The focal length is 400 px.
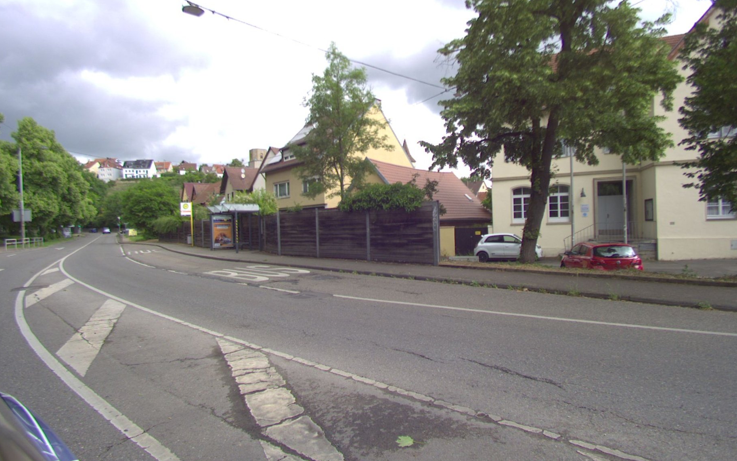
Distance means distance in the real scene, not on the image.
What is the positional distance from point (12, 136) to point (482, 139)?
5774cm

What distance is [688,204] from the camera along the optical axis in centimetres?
1942

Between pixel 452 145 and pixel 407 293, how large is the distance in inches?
296

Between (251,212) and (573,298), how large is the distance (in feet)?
59.1

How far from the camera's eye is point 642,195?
22142 mm

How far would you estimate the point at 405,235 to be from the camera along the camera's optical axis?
13.9 m

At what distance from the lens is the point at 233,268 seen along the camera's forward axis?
16.1 meters

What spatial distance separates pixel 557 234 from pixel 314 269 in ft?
52.6

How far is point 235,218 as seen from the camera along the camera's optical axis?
26433 millimetres

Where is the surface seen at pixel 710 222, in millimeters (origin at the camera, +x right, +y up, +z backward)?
(15849, 379, -19171)

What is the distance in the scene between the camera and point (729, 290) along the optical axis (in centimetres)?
773

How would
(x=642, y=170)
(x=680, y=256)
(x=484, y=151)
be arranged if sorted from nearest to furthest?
(x=484, y=151)
(x=680, y=256)
(x=642, y=170)

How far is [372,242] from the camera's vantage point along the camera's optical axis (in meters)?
15.0

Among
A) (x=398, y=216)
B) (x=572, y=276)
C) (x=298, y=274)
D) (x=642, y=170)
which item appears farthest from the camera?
(x=642, y=170)

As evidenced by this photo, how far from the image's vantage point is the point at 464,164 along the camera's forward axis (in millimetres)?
16178

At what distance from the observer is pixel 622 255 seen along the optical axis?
13088 mm

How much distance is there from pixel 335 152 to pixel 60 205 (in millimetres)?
57897

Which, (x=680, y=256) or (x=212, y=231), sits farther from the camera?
(x=212, y=231)

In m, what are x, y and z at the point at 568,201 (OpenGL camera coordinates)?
(12.81, 1.83, -26.20)

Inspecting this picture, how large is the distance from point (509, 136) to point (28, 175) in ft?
182

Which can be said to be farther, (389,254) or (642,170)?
(642,170)

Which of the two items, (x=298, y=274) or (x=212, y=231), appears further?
(x=212, y=231)

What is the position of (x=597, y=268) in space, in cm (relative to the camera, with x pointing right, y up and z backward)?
(640, -103, -1147)
